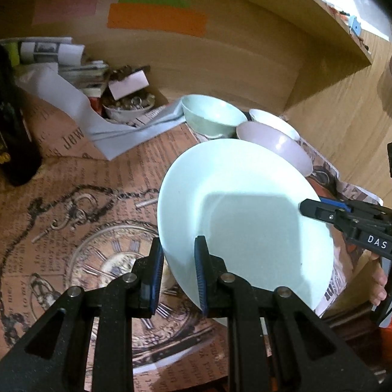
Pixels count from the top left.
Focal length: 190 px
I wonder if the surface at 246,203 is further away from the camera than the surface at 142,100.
no
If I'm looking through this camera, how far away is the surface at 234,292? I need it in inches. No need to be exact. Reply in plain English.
I'd estimate 3 inches.
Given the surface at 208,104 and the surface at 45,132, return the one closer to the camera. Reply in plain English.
The surface at 45,132 is nearer.
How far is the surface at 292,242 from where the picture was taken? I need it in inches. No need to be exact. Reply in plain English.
7 inches, roughly.
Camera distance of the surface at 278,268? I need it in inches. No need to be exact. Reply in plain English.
About 6 inches from the camera.
